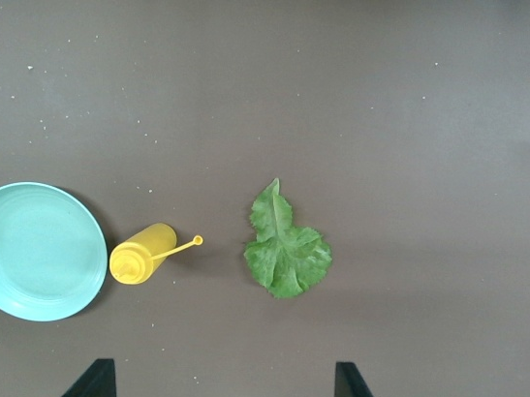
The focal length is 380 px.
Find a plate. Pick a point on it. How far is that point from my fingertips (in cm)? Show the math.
Where the fingertips would meet: pixel (228, 370), depth: about 16.4 cm
Plate: pixel (34, 247), depth: about 53.4 cm
Ahead = object depth - fingertip depth = 53.4 - 16.4 = 37.0 cm
Right of the fingertips: about -30.3 cm
Down from the fingertips: about -4.0 cm
Straight-line distance = sqrt(ahead^2 + right^2 + down^2) = sqrt(37.0^2 + (-30.3)^2 + (-4.0)^2) = 48.0 cm
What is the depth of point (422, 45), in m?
0.498
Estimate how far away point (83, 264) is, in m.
0.536
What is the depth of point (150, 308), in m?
0.559
